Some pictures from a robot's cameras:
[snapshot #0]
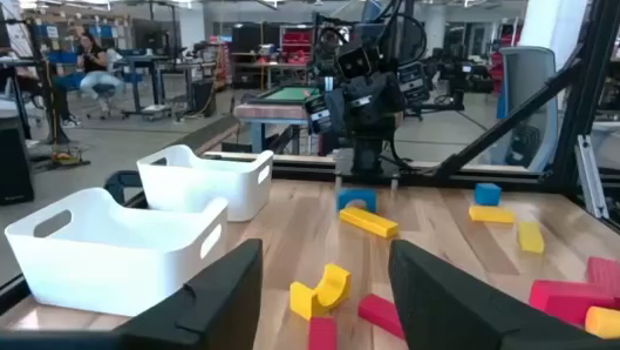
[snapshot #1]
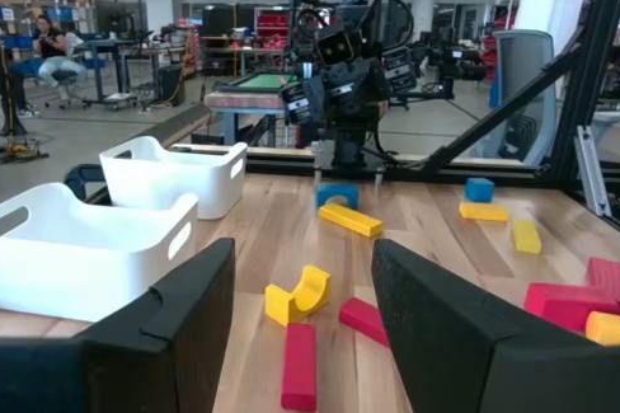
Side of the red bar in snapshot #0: right.
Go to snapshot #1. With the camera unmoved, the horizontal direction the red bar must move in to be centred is left.
